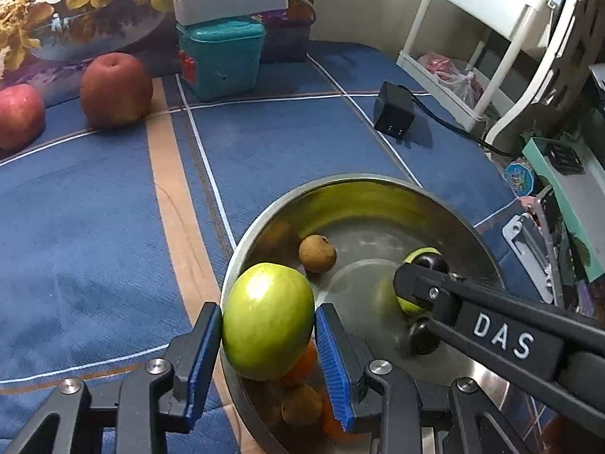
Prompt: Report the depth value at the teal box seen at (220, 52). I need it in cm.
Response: I'd say 25.5 cm.

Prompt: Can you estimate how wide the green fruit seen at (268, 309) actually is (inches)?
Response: It measures about 1.5 in.

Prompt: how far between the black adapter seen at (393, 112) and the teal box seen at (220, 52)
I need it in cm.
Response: Around 19.4 cm, point to point.

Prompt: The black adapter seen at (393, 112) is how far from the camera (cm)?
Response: The black adapter seen at (393, 112) sits about 28.9 cm away.

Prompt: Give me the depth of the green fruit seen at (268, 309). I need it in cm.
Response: Maybe 10.9 cm.

